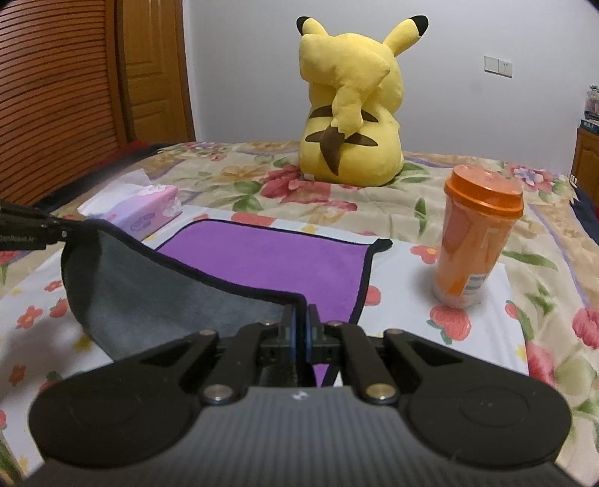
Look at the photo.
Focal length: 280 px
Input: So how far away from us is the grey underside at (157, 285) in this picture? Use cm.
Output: Its depth is about 18.0 centimeters.
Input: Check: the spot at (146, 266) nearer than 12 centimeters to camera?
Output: no
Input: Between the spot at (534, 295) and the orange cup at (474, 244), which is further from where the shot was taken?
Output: I think the spot at (534, 295).
